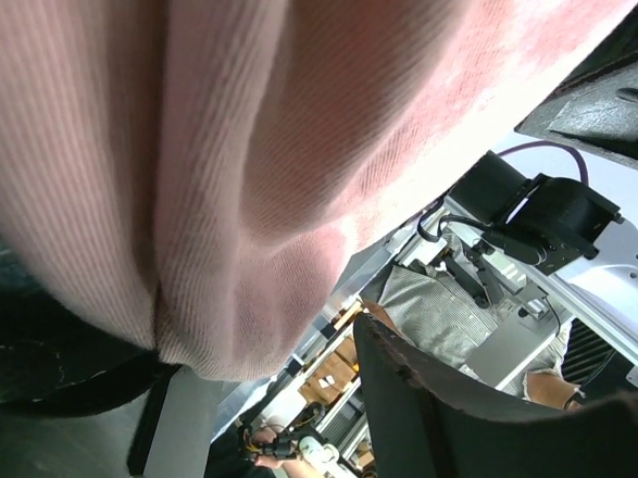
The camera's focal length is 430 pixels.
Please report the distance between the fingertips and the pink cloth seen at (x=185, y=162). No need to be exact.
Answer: 0.11 metres
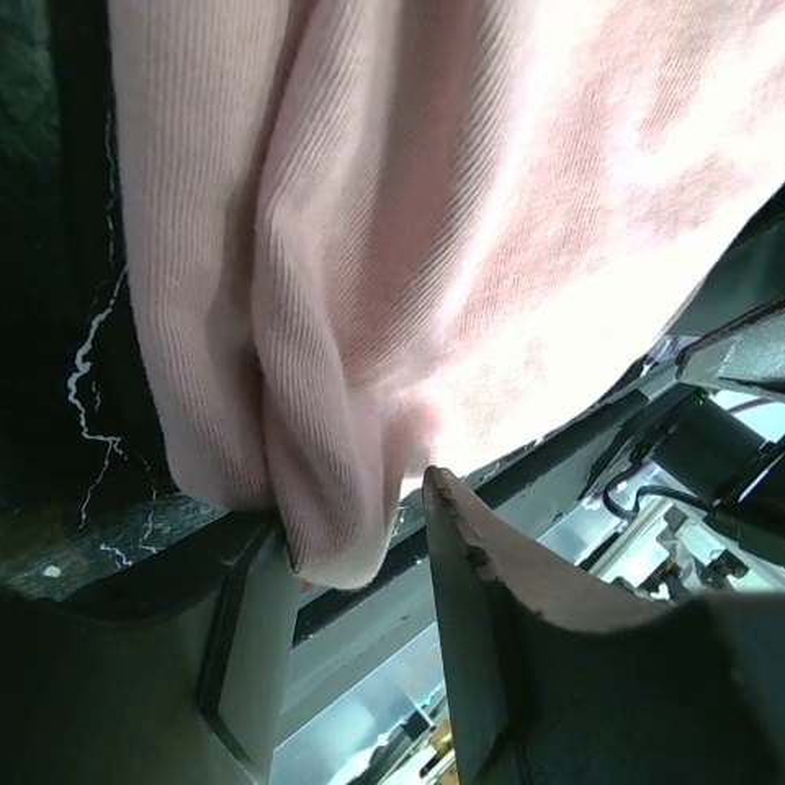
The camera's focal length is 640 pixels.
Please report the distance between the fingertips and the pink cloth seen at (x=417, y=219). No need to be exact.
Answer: 0.08 metres
